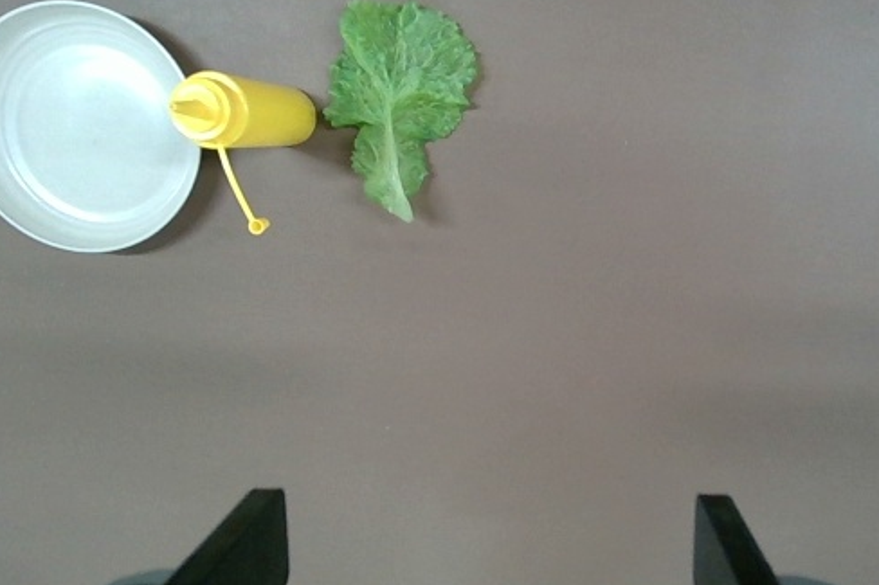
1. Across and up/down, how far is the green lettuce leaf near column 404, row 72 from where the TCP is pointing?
left by 9.4 centimetres / up by 15.9 centimetres
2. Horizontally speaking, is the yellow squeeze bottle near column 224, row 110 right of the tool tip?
nope
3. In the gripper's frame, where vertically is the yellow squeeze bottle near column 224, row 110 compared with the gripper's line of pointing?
up by 11.8 centimetres
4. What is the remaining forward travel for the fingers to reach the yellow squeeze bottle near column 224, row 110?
about 27.9 centimetres
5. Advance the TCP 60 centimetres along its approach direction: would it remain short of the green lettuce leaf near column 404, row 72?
nope
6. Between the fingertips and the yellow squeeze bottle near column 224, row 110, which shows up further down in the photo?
the fingertips
